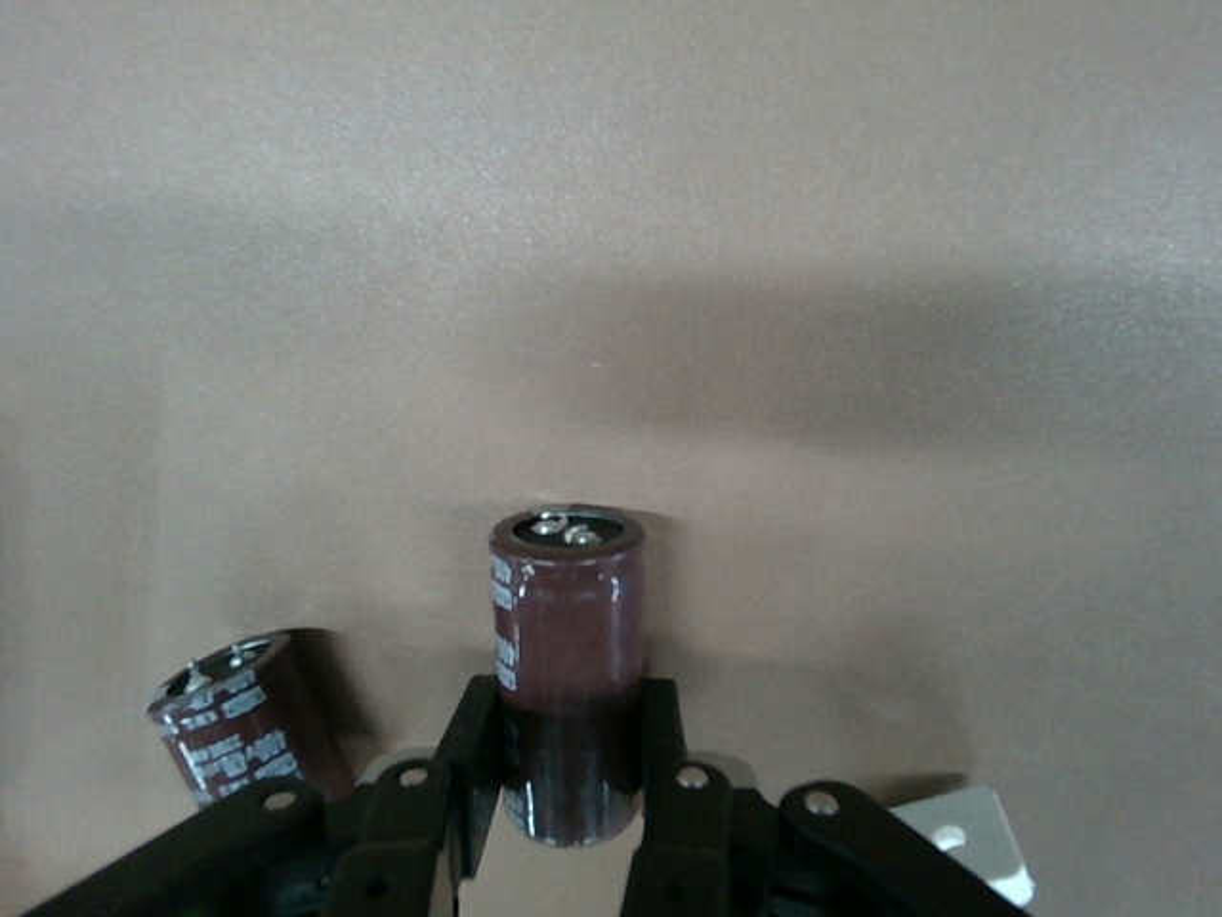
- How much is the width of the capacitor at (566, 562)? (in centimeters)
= 2.9
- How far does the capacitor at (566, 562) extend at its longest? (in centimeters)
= 6.8
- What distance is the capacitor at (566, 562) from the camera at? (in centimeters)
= 13.6
